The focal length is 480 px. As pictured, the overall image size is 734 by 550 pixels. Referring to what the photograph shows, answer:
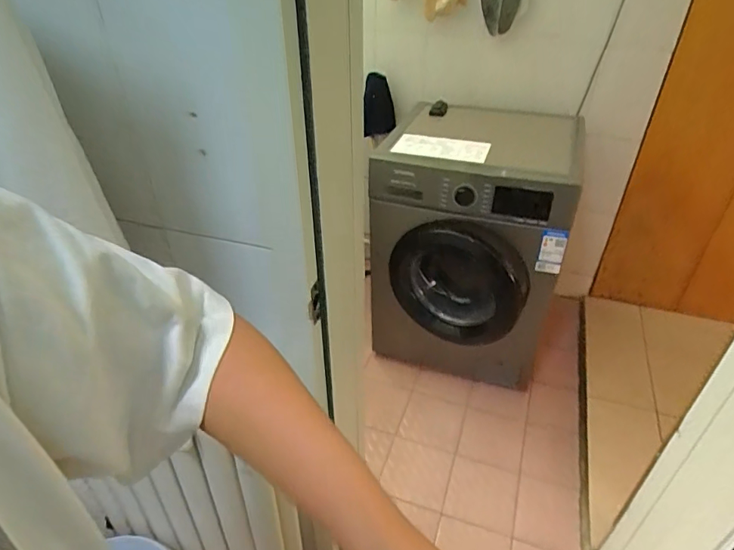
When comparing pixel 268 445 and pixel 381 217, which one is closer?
pixel 268 445

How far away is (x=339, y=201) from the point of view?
855 millimetres

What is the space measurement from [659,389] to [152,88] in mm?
1958

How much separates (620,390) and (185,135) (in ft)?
5.921

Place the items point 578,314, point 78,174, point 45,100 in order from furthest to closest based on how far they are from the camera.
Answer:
point 578,314 > point 78,174 > point 45,100

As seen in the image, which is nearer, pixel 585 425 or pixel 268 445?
pixel 268 445

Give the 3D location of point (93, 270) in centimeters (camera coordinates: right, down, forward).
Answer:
(-14.6, -0.2, 25.8)

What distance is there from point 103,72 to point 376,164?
36.33 inches

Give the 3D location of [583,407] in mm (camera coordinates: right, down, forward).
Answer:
(764, 467, 1702)

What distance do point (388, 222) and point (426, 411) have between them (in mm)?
722

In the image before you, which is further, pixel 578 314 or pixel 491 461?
pixel 578 314

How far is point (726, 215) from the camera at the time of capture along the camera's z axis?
6.091ft

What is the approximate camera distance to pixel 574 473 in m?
1.537

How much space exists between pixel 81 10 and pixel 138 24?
9.2cm

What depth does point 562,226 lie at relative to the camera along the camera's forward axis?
53.18 inches

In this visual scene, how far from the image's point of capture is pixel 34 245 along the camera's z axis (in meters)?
0.233

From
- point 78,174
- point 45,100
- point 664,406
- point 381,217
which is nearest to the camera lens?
point 45,100

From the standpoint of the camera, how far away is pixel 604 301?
7.288 ft

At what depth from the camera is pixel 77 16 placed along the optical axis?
54.9 centimetres

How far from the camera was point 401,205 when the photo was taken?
58.27 inches

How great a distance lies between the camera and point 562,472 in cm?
154.3

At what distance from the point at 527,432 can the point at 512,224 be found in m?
0.751

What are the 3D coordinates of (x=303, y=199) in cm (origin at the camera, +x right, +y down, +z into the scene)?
(-9.9, -11.8, 75.7)
